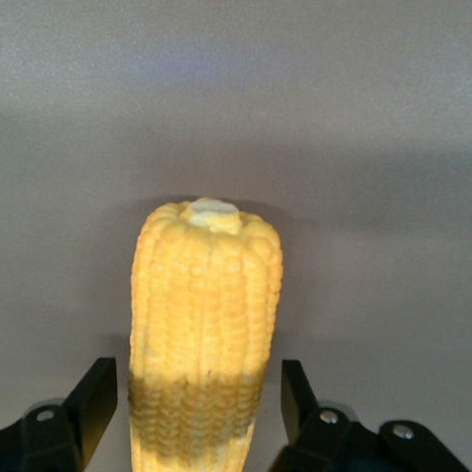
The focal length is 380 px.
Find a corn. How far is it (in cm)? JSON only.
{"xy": [206, 280], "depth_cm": 11.3}
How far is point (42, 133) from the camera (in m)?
0.142
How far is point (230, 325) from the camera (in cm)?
11.7
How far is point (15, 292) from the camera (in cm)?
16.3
